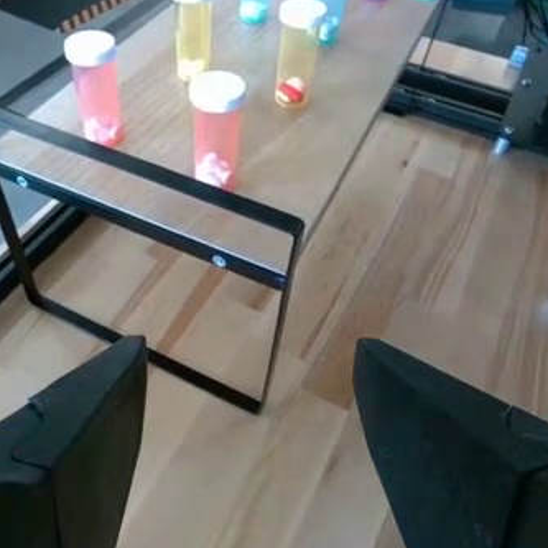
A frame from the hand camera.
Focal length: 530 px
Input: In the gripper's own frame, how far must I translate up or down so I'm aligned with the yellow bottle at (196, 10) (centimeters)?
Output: 9.6 centimeters up
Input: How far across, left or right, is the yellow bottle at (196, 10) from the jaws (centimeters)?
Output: 2.1 centimeters left
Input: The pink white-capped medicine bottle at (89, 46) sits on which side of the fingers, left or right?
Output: Left
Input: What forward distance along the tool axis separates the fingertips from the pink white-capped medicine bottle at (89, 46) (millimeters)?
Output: Approx. 205 millimeters
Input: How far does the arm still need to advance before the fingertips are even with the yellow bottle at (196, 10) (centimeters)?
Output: Approx. 27.5 centimeters
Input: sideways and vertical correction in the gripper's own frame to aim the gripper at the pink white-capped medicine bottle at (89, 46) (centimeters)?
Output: 7.5 centimeters left, 7.1 centimeters up
